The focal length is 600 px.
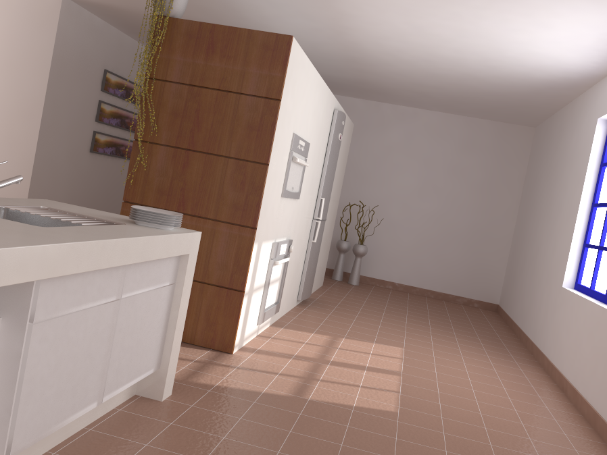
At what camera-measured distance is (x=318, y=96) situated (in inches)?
187

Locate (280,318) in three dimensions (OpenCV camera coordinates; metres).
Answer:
(-0.19, 0.76, 5.02)

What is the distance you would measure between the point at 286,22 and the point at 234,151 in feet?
6.54

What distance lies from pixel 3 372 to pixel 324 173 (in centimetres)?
412

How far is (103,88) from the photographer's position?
6.76 m

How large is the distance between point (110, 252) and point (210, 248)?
1734mm

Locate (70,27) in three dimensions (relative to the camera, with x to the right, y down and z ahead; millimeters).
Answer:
(-2320, -1998, 5993)

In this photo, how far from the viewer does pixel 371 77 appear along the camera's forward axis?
6.76m

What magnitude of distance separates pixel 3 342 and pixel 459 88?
5.63m

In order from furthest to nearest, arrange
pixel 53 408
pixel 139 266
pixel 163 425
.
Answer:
pixel 163 425
pixel 139 266
pixel 53 408

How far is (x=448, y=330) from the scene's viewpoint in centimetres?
595

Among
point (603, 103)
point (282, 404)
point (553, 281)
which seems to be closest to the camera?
point (282, 404)

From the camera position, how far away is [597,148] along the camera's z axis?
4922 millimetres

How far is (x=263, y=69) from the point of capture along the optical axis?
3.67m

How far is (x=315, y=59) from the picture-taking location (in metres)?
6.40

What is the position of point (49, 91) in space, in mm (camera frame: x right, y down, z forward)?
(-2479, -1328, 5873)

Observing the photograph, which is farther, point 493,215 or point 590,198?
point 493,215

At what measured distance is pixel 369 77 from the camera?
6784 millimetres

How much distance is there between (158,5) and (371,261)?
17.2ft

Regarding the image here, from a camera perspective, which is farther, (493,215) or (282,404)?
(493,215)

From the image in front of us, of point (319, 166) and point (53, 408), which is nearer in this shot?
point (53, 408)

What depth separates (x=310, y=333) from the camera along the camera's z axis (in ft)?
15.5

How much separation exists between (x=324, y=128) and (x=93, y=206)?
326cm
